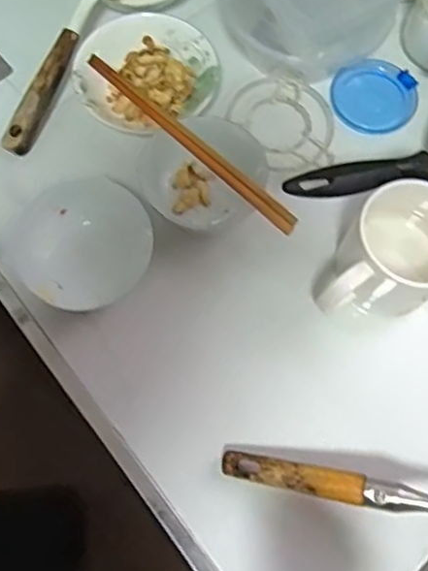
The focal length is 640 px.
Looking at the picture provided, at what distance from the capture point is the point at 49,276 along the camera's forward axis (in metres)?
0.548

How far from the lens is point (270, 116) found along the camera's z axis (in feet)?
2.250

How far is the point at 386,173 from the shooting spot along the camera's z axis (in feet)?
1.709

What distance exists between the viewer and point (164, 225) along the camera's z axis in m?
0.568

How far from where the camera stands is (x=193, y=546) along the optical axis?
1.669 feet

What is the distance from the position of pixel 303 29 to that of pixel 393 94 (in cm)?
13.0

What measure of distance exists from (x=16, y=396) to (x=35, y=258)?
943 mm

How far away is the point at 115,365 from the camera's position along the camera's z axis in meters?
0.562

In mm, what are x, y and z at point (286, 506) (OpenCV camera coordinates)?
(54, 165, 517)

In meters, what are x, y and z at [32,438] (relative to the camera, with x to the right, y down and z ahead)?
(-0.397, 0.328, 1.433)

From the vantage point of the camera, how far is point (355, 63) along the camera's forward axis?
0.630m

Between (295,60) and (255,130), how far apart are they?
3.83 inches

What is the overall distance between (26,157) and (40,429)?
3.146ft

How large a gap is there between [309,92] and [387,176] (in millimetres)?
149

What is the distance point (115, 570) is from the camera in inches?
52.11

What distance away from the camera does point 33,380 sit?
1411 mm

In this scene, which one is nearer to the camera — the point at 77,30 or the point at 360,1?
the point at 360,1

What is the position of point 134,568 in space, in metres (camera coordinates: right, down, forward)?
(-0.156, 0.538, 1.314)

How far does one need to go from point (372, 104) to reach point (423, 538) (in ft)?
1.296
